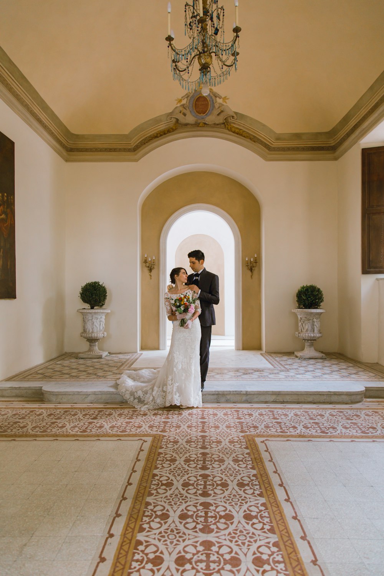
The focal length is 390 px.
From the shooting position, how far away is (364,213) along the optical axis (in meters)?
7.76

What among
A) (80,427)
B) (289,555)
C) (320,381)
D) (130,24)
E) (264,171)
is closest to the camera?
(289,555)

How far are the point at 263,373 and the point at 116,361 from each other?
3018mm

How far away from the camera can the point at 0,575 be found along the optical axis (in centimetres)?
217

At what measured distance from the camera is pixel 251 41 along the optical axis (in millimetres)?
7516

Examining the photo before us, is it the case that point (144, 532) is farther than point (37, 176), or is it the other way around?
point (37, 176)

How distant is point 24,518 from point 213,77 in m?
5.69

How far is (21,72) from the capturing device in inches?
258

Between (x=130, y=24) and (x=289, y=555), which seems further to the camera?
(x=130, y=24)

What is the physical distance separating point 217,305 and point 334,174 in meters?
6.96

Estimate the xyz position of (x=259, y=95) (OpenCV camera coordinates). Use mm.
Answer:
(1446, -4149, 8414)

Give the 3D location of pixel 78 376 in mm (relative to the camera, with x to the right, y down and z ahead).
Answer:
(-1908, 1487, 6578)

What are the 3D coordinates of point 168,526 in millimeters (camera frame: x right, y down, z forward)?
(-162, 1612, 2637)

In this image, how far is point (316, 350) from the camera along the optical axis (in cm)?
898

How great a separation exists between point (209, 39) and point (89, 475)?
522 cm

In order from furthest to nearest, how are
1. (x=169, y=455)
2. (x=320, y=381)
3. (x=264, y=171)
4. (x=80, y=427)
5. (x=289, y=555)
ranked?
(x=264, y=171) > (x=320, y=381) > (x=80, y=427) > (x=169, y=455) > (x=289, y=555)

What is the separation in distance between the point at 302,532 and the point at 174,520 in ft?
2.81

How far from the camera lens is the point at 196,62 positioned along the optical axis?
8.42 metres

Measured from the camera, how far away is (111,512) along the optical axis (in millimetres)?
2795

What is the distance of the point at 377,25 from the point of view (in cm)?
654

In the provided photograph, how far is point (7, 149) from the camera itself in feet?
20.8

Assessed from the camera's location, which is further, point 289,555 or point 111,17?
point 111,17

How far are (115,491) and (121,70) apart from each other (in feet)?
25.6
